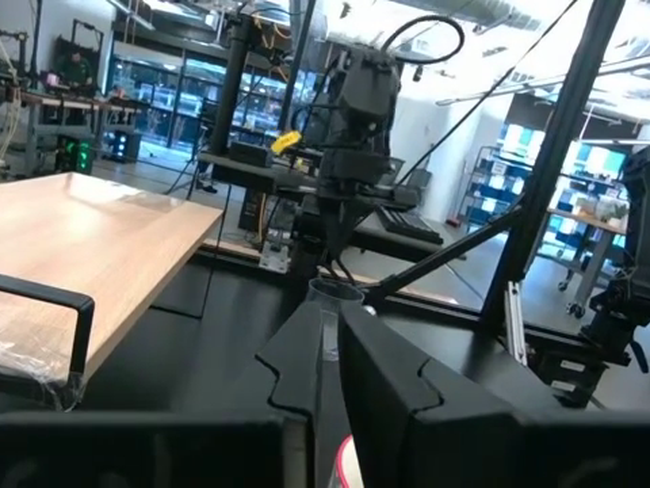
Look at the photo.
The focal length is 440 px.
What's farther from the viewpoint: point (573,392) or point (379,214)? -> point (379,214)
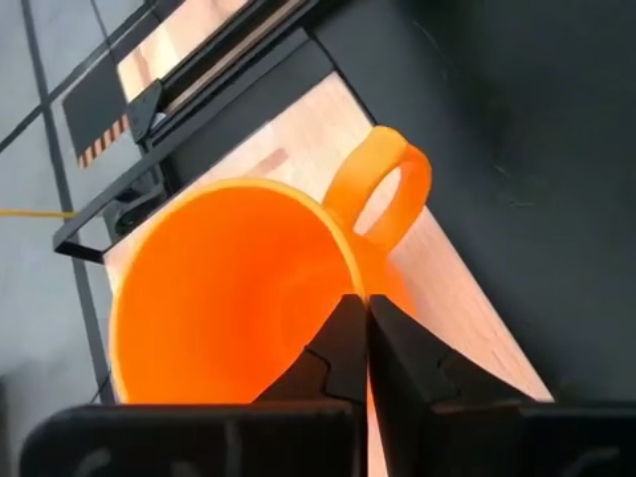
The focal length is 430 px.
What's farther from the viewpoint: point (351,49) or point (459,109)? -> point (351,49)
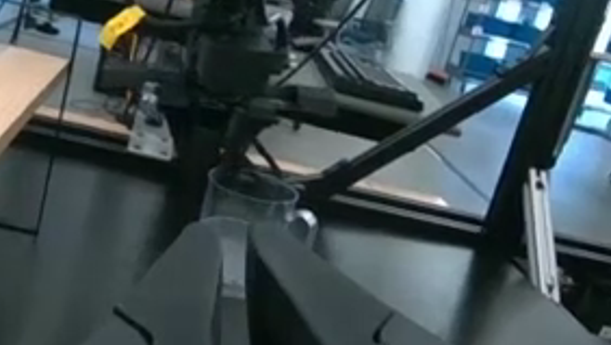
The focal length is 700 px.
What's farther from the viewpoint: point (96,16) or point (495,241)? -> point (96,16)
